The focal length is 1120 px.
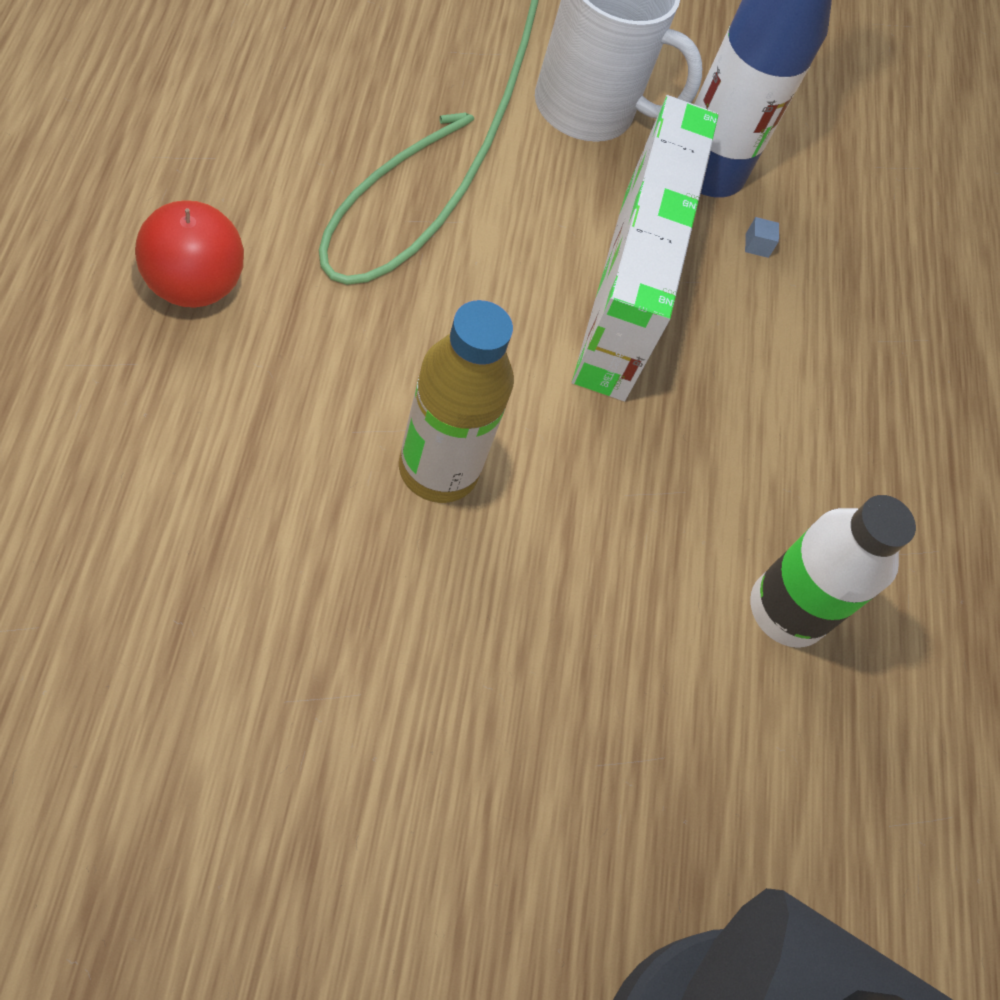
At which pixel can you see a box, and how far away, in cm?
[647, 250], 67.5 cm

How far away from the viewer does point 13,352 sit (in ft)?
2.174

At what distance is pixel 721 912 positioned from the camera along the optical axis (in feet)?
1.949

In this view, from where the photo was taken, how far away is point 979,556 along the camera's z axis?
73.4 cm

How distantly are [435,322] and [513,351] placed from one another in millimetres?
54

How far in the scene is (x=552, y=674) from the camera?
0.637m

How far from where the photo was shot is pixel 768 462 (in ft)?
2.411

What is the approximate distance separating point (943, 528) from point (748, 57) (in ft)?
1.097

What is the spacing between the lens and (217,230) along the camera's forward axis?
664mm

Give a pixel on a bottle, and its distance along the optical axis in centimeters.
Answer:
(458,404), 58.1 centimeters

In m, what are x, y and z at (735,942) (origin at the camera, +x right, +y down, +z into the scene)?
(0.100, 0.188, 0.476)

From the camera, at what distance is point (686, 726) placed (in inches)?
25.14

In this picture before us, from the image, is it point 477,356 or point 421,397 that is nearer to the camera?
point 477,356

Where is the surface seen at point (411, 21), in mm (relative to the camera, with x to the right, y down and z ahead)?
(-68, -367, 859)

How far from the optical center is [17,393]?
2.136 feet

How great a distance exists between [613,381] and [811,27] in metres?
0.256

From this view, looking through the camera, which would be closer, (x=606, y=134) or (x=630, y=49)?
(x=630, y=49)

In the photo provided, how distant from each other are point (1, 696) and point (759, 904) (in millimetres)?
384

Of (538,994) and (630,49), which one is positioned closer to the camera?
(538,994)
